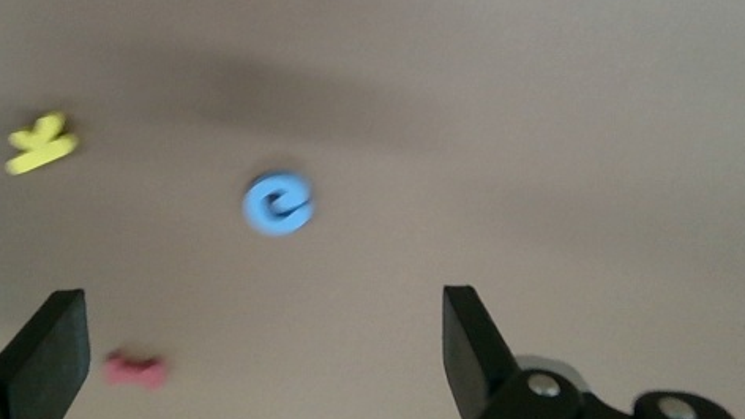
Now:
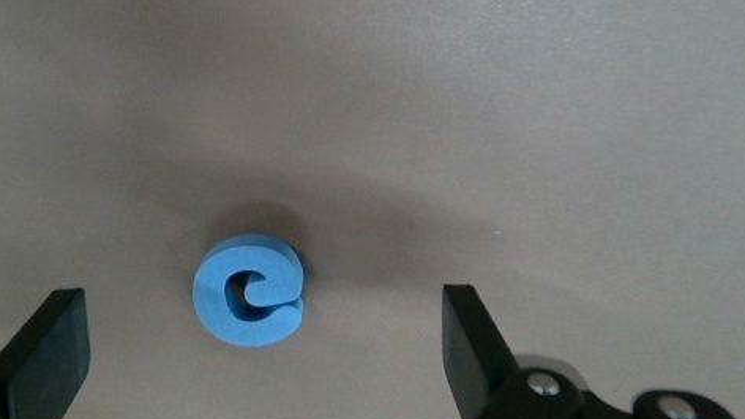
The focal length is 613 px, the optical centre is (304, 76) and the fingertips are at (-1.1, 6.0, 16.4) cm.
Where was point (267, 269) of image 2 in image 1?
[287, 187]
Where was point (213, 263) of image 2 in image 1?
[255, 192]
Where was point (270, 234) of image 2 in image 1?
[285, 168]
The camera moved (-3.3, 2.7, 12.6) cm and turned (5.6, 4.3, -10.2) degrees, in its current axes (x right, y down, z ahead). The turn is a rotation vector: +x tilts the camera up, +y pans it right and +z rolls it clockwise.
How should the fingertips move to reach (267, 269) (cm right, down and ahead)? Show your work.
Same point in image 1: (287, 187)
Lens distortion: small
Corrected for the turn = (287, 187) rotated by (-5.6, -4.3, 10.2) degrees = (215, 242)
Parallax in x = 215 - 267 = -52 px
Pixels from centre = 215 - 304 = -89 px
Depth = (focal length * move right - pixels from centre * move ahead) / parallax = (613 * (-3.3) - (-89) * 12.6) / (-52) = (-2022.9 - (-1121.4)) / (-52) = -901.5 / (-52) = 17.3 cm
Right of the camera = (x - centre x) * depth / focal length = (267 - 304) * 17.3 / 613 = -1.0 cm
Down from the camera = (y - centre y) * depth / focal length = (269 - 76) * 17.3 / 613 = 5.4 cm
From the fingertips = (right, down, depth) - fingertips = (-1.0, 5.4, 17.3) - (-1.1, 6.0, 16.4) = (0.1, -0.6, 0.9) cm
Between the fingers? maybe
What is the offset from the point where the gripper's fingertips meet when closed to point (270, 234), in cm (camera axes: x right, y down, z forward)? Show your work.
Same point in image 1: (285, 168)
Lens distortion: small
Corrected for the turn = (285, 168) rotated by (-5.6, -4.3, 10.2) degrees = (216, 222)
Parallax in x = 216 - 270 = -54 px
Pixels from centre = 216 - 304 = -88 px
Depth = (focal length * move right - pixels from centre * move ahead) / parallax = (613 * (-3.3) - (-88) * 12.6) / (-54) = (-2022.9 - (-1108.8)) / (-54) = -914.1 / (-54) = 16.9 cm
Right of the camera = (x - centre x) * depth / focal length = (270 - 304) * 16.9 / 613 = -0.9 cm
Down from the camera = (y - centre y) * depth / focal length = (234 - 76) * 16.9 / 613 = 4.4 cm
From the fingertips = (right, down, depth) - fingertips = (-0.9, 4.4, 16.9) - (-1.1, 6.0, 16.4) = (0.2, -1.6, 0.5) cm
Between the fingers? maybe
